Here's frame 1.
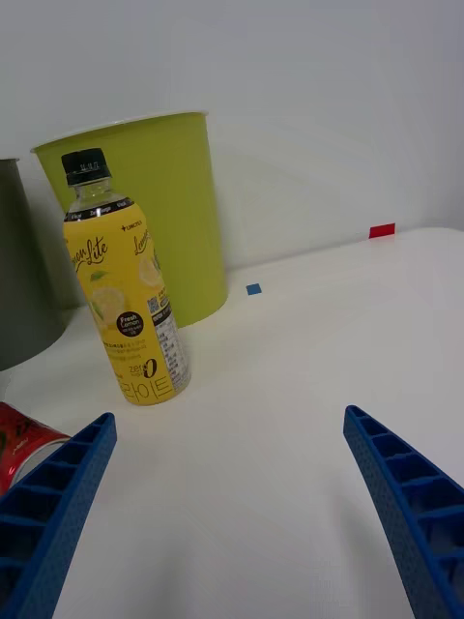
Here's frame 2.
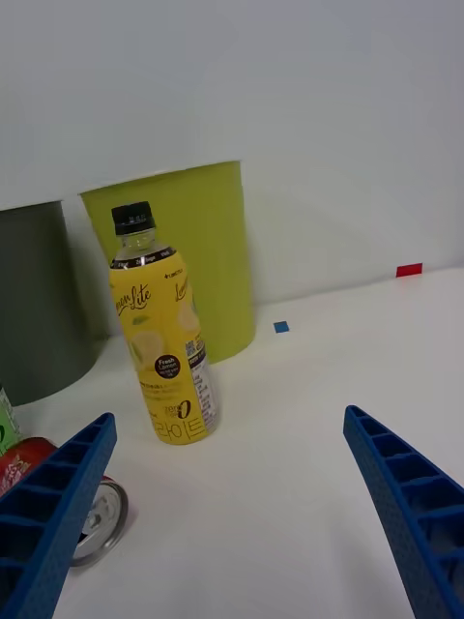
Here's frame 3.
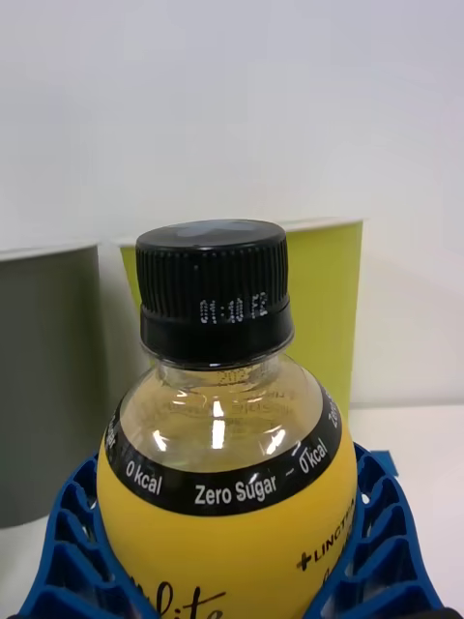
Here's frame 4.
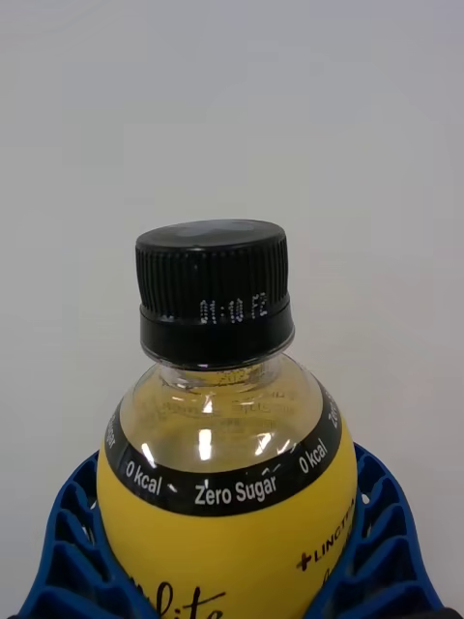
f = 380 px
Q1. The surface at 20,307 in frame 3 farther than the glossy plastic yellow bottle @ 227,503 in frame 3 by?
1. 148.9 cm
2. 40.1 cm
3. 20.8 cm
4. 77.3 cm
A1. 3

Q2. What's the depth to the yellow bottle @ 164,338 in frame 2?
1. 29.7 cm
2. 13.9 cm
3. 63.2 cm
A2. 1

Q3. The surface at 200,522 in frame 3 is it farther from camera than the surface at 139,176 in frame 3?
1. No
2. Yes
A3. 1

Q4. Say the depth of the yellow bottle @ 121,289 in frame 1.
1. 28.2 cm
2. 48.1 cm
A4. 1

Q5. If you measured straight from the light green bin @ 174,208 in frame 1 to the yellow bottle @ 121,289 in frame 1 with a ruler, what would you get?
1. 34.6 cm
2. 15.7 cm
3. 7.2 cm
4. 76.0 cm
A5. 2

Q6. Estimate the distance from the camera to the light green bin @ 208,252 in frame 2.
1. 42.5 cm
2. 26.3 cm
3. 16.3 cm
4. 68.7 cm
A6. 1

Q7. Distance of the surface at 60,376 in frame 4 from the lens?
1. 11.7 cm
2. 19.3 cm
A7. 2

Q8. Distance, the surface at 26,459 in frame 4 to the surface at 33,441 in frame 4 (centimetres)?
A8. 1.3 cm.

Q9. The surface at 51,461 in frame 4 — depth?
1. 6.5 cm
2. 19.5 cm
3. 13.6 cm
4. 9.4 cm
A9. 2

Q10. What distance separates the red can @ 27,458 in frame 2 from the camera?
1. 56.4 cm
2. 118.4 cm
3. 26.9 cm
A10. 3

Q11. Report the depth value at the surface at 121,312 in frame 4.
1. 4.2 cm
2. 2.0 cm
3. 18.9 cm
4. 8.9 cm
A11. 3

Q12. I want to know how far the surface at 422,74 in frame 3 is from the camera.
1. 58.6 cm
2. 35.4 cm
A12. 2

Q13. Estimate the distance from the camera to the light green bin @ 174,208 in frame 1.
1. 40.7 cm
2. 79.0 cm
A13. 1

